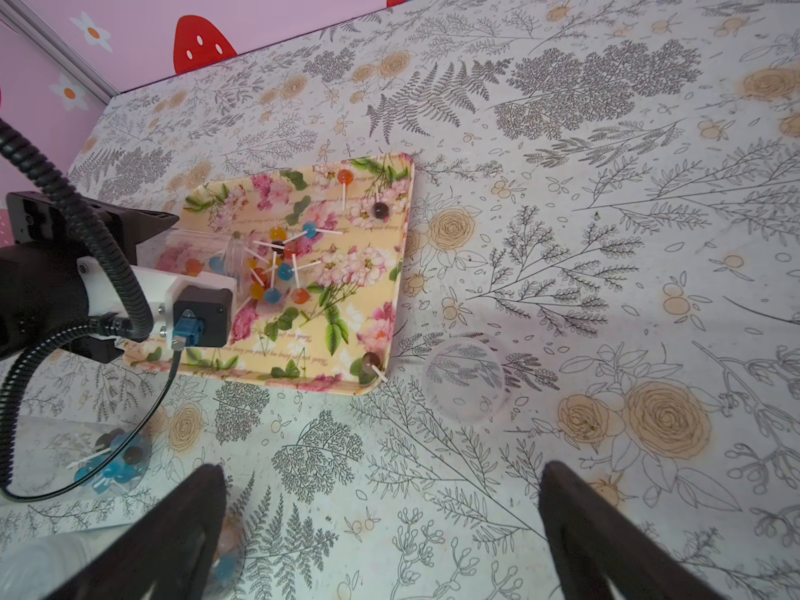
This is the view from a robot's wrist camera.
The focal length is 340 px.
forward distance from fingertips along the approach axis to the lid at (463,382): 124 mm
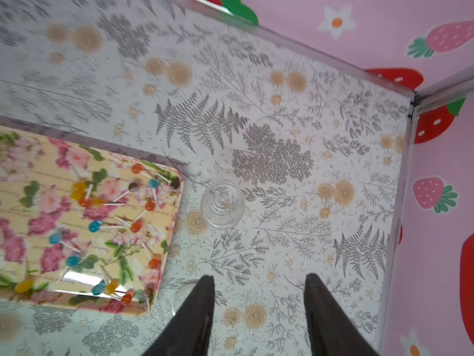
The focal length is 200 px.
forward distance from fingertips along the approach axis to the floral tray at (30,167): 203 mm
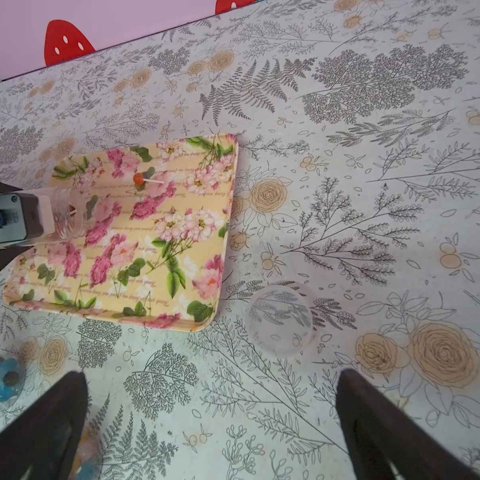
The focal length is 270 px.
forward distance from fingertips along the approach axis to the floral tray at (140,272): 188 mm
